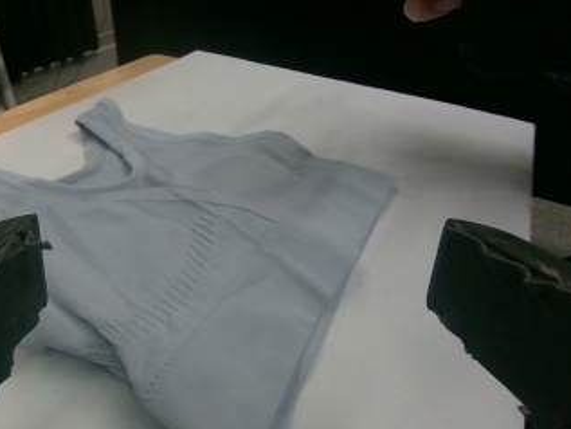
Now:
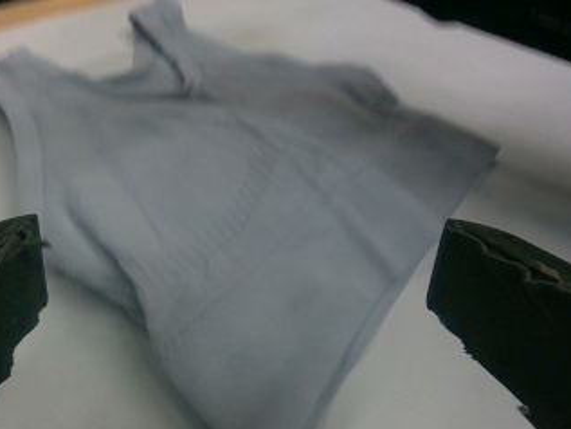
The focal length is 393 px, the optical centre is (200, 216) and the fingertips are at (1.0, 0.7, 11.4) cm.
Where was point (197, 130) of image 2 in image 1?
[145, 209]
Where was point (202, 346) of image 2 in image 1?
[176, 384]
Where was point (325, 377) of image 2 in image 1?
[281, 392]
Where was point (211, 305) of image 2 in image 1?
[178, 350]
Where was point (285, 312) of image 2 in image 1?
[240, 345]
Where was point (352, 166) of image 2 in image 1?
[277, 216]
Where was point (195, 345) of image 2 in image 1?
[170, 384]
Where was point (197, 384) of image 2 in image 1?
[176, 415]
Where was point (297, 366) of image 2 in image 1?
[256, 386]
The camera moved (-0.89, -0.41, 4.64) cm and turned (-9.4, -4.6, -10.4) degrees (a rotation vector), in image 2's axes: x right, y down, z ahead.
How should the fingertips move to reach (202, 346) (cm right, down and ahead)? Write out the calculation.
In image 1: (176, 384)
Lens distortion: small
With the camera's turn undone = (176, 384) rotated by (9.4, 4.6, 10.4) degrees = (185, 308)
Shift in y = 308 - 346 = -38 px
Pixels from centre = 308 - 216 = 92 px
Depth = (focal length * move down - pixels from centre * move ahead) / shift = (393 * (-0.41) - 92 * 4.64) / (-38) = (-161.13 - 426.88) / (-38) = -588.01 / (-38) = 15.5 cm
Right of the camera = (x - centre x) * depth / focal length = (202 - 200) * 15.5 / 393 = 0.1 cm
Down from the camera = (y - centre y) * depth / focal length = (346 - 216) * 15.5 / 393 = 5.1 cm
Offset = (right, down, depth) - fingertips = (0.1, 5.1, 15.5) - (1.0, 0.7, 11.4) = (-0.9, 4.4, 4.1) cm
Would the fingertips close on that exact spot? no
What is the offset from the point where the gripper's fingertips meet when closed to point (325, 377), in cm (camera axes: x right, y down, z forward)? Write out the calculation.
In image 1: (281, 392)
Lens distortion: small
With the camera's turn undone = (281, 392) rotated by (9.4, 4.6, 10.4) degrees = (282, 335)
Shift in x = 282 - 325 = -43 px
Pixels from centre = 282 - 200 = 82 px
Depth = (focal length * move right - pixels from centre * move ahead) / shift = (393 * (-0.89) - 82 * 4.64) / (-43) = (-349.77 - 380.48) / (-43) = -730.25 / (-43) = 17.0 cm
Right of the camera = (x - centre x) * depth / focal length = (325 - 200) * 17.0 / 393 = 5.4 cm
Down from the camera = (y - centre y) * depth / focal length = (377 - 216) * 17.0 / 393 = 7.0 cm
Offset = (right, down, depth) - fingertips = (5.4, 7.0, 17.0) - (1.0, 0.7, 11.4) = (4.4, 6.3, 5.6) cm
Would the fingertips close on that exact spot? no
